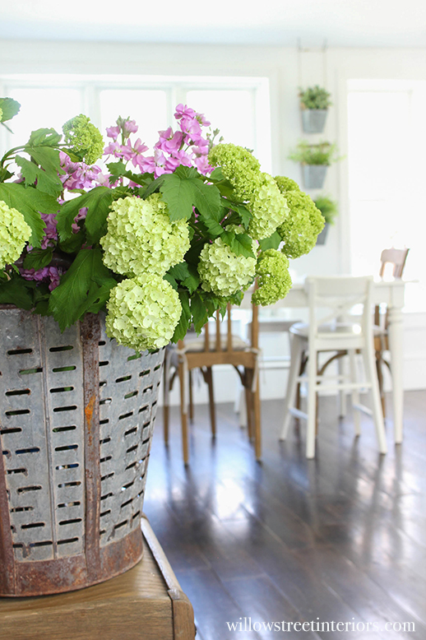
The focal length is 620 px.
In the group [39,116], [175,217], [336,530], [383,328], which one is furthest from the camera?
[39,116]

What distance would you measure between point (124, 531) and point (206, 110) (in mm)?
4222

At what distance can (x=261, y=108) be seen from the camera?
15.2 ft

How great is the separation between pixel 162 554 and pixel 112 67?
4.00 m

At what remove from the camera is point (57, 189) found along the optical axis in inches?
27.0

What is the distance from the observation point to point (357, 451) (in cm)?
305

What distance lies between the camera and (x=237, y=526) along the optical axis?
2203mm

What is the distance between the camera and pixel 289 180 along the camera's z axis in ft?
2.78

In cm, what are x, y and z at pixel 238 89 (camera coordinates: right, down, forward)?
(19, -172, 461)

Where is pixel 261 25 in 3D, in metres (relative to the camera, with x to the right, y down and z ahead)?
(0.32, -1.93, 4.04)

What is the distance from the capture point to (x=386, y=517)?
2.22 m

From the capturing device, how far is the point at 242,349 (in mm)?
2955

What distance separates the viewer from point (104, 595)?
29.5 inches

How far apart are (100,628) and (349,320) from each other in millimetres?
3927

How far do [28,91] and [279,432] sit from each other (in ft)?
9.59

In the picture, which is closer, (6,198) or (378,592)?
(6,198)

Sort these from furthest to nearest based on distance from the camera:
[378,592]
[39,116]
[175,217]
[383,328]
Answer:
[39,116]
[383,328]
[378,592]
[175,217]

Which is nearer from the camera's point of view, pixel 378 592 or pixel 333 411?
pixel 378 592

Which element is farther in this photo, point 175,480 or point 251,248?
point 175,480

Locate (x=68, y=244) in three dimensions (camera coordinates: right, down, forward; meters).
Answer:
(-0.17, -0.09, 0.71)

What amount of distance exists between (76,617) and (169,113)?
4259mm

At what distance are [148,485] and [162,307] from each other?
2165 millimetres

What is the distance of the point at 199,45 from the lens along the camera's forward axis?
4355 millimetres
